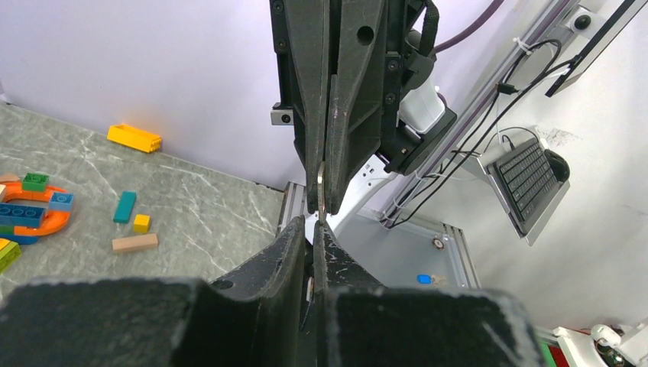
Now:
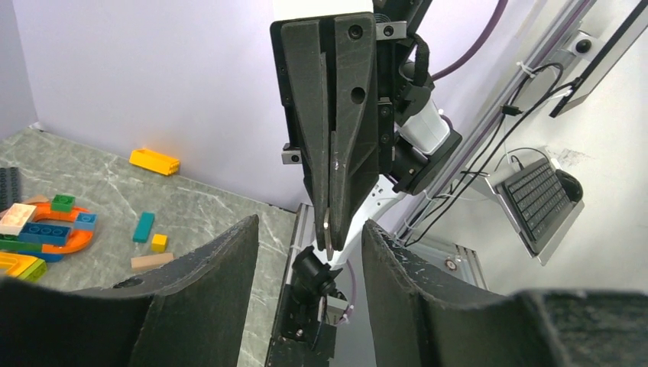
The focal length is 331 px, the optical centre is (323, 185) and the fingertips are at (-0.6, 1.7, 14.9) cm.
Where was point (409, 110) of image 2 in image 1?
[411, 82]
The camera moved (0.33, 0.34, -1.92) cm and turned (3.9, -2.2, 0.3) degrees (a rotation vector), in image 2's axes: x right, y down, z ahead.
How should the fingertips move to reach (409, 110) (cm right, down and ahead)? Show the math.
In image 1: (411, 82)
Lens distortion: small, but the shift is too small to rely on once the turn is undone
Estimated depth ≈ 32.5 cm
Right of the camera ≈ 8.6 cm
Down from the camera ≈ -7.4 cm
From the fingertips = (right, down, depth) - fingertips = (8.6, -7.4, 32.5) - (-0.6, 1.7, 14.9) = (9.2, -9.1, 17.6) cm
Between the fingers? no
